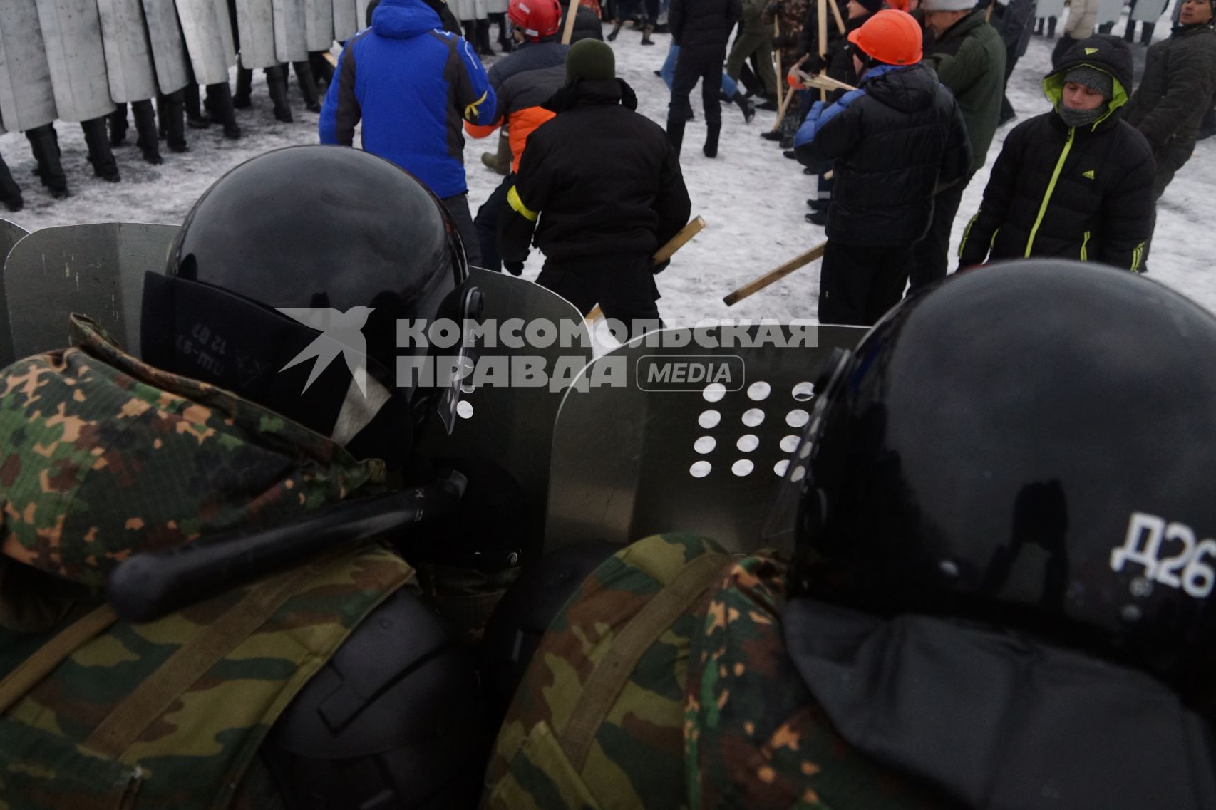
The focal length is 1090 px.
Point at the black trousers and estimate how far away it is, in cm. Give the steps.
Location: (607, 286)
Edges: (540, 270), (657, 297)
Size in pixels = √((657 − 540)² + (297 − 270)²) = 120 px
Actual size ≈ 35.4 cm
Distance from the camera = focal length × actual size ÷ size in pixels = 1090 × 35.4 ÷ 120 = 321.6 cm
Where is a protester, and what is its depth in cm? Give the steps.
Location: (880, 167)
Edges: (855, 323), (904, 14)
Size in pixels = √((904 − 855)² + (323 − 14)²) = 313 px
Actual size ≈ 108.5 cm
Distance from the camera = focal length × actual size ÷ size in pixels = 1090 × 108.5 ÷ 313 = 377.8 cm
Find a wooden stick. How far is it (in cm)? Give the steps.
Location: (664, 252)
Edges: (586, 320), (704, 219)
Size in pixels = √((704 − 586)² + (320 − 219)²) = 155 px
Actual size ≈ 46.2 cm
Distance from the camera = focal length × actual size ÷ size in pixels = 1090 × 46.2 ÷ 155 = 324.9 cm
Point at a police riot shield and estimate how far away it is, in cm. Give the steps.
Location: (685, 434)
Edges: (548, 510), (865, 333)
Size in pixels = √((865 − 548)² + (510 − 333)²) = 363 px
Actual size ≈ 60.4 cm
Distance from the camera = focal length × actual size ÷ size in pixels = 1090 × 60.4 ÷ 363 = 181.4 cm
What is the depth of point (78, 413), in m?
1.389
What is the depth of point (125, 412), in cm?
138.9
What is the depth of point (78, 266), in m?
2.054
